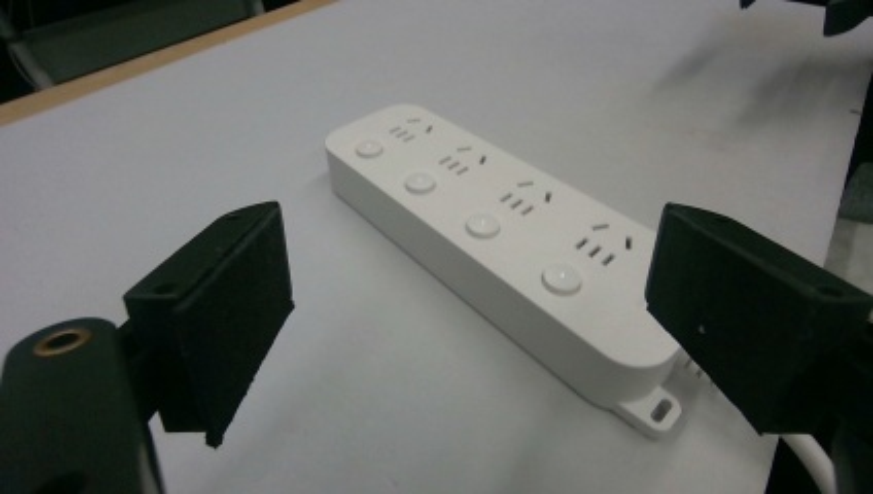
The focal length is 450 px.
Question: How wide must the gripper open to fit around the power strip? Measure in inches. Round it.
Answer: 3 inches

